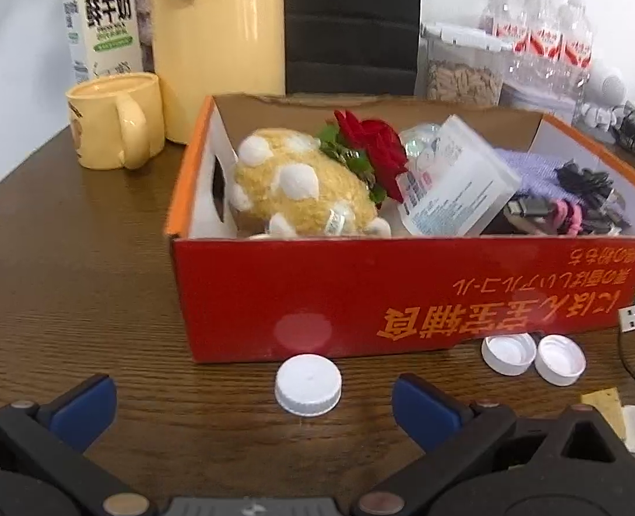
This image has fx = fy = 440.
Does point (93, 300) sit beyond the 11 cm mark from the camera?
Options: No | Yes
Yes

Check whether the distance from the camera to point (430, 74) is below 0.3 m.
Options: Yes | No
No

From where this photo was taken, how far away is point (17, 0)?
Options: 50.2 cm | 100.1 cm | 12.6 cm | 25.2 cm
50.2 cm

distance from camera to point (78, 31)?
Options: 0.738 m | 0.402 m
0.402 m

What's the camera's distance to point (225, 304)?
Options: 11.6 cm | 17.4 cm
17.4 cm

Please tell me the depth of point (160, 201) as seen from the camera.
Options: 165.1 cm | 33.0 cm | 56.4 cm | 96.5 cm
33.0 cm

